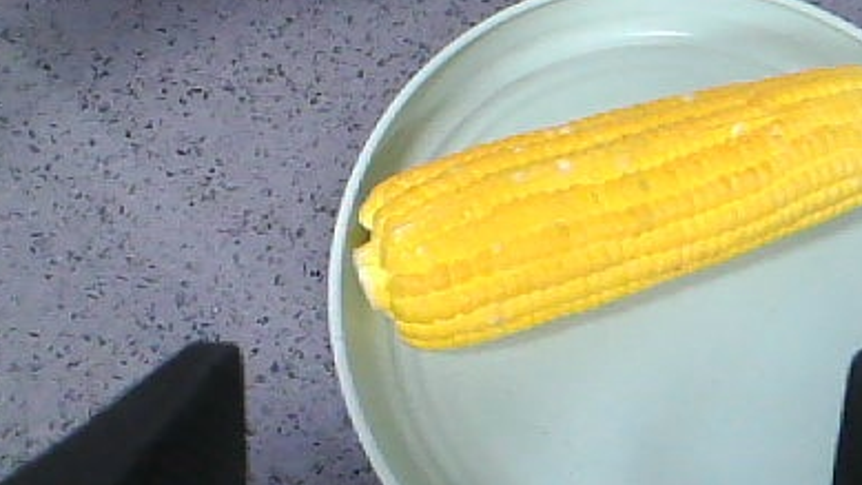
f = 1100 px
[request] Does the corn fall outside a 30 cm radius around the gripper's fingertips?
[reply] No
[request] In the frame, are the gripper jaws left or right of the light green plate at 619,466?
[reply] Left
[request] On screen, must the light green plate at 619,466 move down or up to reach the corn?
[reply] Up
